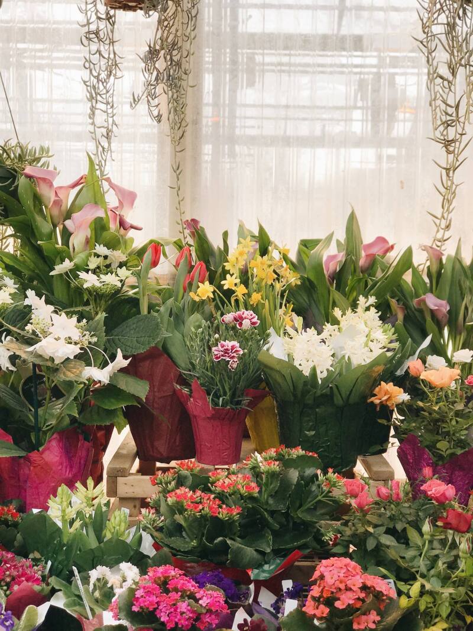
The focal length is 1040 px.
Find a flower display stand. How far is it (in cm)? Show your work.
Position in the image: (142, 488)
Opposite edges: (106, 478), (391, 468)
Span in pixels = sqrt((391 - 106)^2 + (478 - 468)^2) = 285 px
Real span: about 44.8 cm
Distance = focal length * real span / span in pixels = 1040 * 44.8 / 285 = 163.5 cm
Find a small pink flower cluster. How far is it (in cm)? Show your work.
Position in the image: (201, 502)
Opposite edges: (167, 494), (239, 512)
Span in pixels = sqrt((239 - 167)^2 + (512 - 494)^2) = 74 px
Real span: about 9.5 cm
Distance = focal length * real span / span in pixels = 1040 * 9.5 / 74 = 133.5 cm
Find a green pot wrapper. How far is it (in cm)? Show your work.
Position in the image: (332, 407)
Opposite edges: (274, 398), (390, 418)
Span in pixels = sqrt((390 - 274)^2 + (418 - 398)^2) = 118 px
Real span: about 18.0 cm
Distance = focal length * real span / span in pixels = 1040 * 18.0 / 118 = 158.6 cm
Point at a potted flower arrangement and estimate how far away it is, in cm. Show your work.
Position in the image: (246, 511)
Opposite edges: (142, 523), (344, 500)
Span in pixels = sqrt((344 - 142)^2 + (523 - 500)^2) = 203 px
Real span: about 26.3 cm
Distance = focal length * real span / span in pixels = 1040 * 26.3 / 203 = 134.7 cm
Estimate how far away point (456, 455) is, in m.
1.482
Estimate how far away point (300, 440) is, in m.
1.588
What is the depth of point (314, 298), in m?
1.792
